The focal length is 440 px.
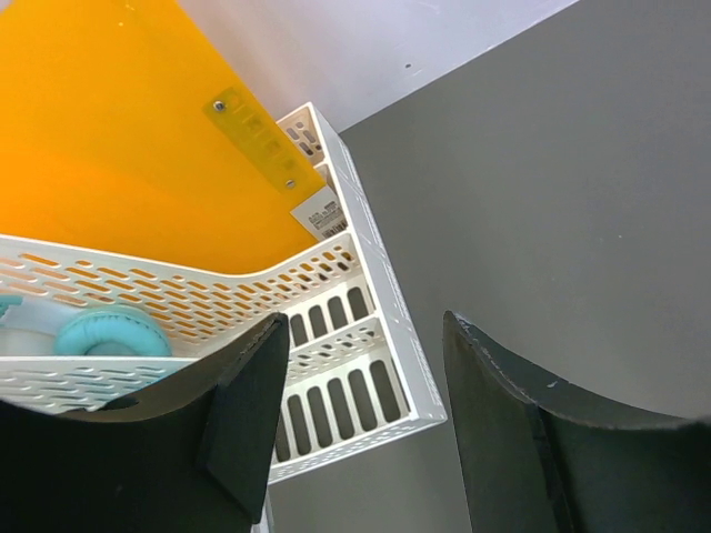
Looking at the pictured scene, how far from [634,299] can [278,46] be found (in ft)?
1.29

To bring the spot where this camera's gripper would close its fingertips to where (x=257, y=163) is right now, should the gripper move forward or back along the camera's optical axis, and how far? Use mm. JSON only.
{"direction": "forward", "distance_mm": 203}

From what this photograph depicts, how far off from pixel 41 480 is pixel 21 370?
0.27 meters

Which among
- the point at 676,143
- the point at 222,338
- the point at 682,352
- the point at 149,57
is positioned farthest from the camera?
the point at 222,338

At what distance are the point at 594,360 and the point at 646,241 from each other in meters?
0.11

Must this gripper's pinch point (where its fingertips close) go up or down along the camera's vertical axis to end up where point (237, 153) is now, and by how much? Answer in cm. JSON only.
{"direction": "up", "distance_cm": 10.9}

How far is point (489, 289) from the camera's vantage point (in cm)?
39.8

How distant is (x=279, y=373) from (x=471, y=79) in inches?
17.65

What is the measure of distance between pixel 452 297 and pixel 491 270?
4.3cm

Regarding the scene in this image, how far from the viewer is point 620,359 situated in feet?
1.11

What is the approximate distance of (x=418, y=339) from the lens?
40.7 cm

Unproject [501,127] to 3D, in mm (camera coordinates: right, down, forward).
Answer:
(145, -145, 447)

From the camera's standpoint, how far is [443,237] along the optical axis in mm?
433

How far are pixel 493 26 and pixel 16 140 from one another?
45.0 centimetres

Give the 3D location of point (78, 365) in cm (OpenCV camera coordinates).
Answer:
(-17.9, 6.3, 27.2)

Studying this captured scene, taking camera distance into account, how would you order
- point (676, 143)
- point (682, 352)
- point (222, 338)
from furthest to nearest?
point (222, 338) > point (676, 143) > point (682, 352)

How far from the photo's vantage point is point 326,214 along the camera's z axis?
0.41 metres

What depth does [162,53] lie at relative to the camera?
283 millimetres

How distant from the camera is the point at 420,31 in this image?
446 millimetres

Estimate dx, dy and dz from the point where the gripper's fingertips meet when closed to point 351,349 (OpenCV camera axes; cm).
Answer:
(-1.0, 5.6, 24.8)

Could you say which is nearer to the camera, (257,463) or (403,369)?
(257,463)

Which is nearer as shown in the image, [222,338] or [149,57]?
[149,57]

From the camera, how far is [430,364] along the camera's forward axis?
1.301 feet

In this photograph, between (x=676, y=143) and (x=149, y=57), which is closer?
(x=149, y=57)

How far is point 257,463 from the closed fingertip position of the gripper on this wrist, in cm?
5.8

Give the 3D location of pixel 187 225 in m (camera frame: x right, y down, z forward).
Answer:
(-0.152, -0.036, 0.379)

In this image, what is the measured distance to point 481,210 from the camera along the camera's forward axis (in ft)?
1.40
